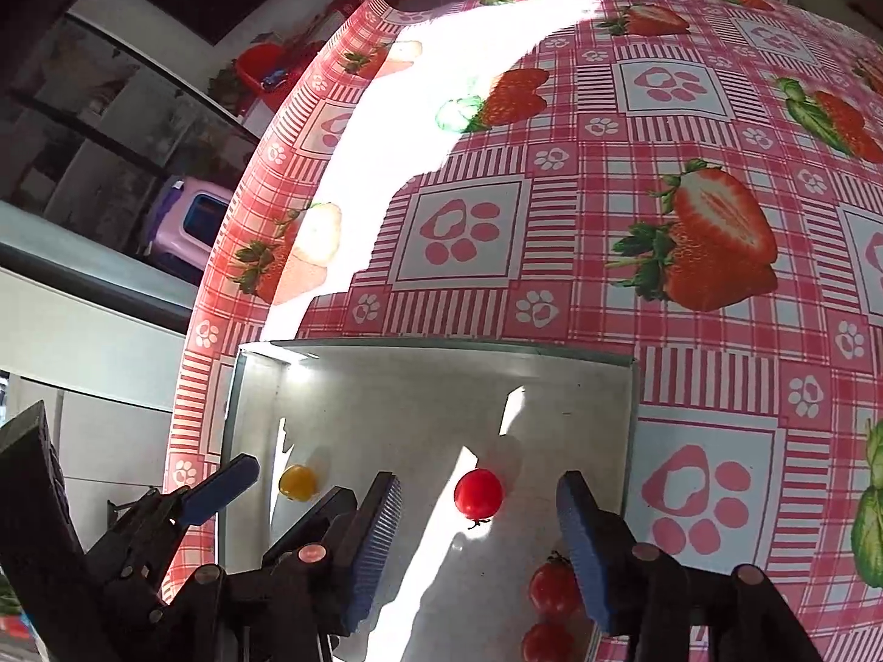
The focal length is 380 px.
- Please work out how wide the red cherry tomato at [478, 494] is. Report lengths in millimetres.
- That'd be about 20 mm.
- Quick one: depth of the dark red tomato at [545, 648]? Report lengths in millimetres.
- Looks like 119 mm.
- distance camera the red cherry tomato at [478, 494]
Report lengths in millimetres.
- 141 mm from the camera.
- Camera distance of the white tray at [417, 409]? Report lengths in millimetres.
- I'd estimate 173 mm.
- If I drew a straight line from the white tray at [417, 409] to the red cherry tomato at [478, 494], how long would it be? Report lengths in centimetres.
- The distance is about 5.3 cm.
